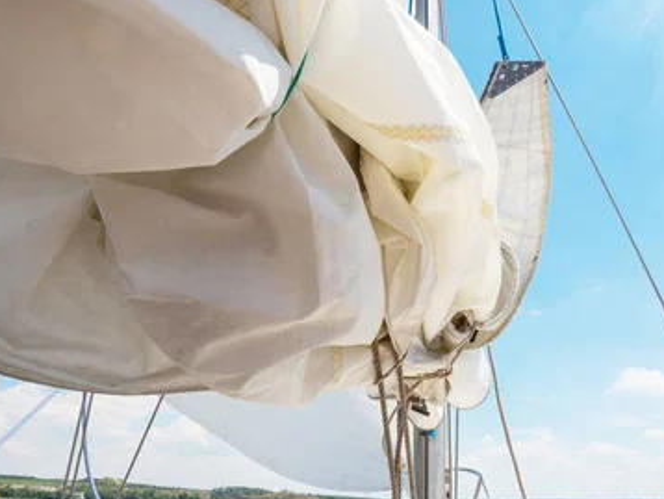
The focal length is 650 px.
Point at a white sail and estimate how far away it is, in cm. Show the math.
Location: (518, 177)
Opposite edges: (492, 340), (522, 62)
Span in pixels = sqrt((522 - 492)^2 + (340 - 62)^2) = 280 px
Real span ≈ 85.0 cm
Depth = focal length * real span / span in pixels = 650 * 85.0 / 280 = 197.3 cm
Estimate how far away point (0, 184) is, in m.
1.213
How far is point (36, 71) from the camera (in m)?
0.895
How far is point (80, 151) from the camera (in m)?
0.952
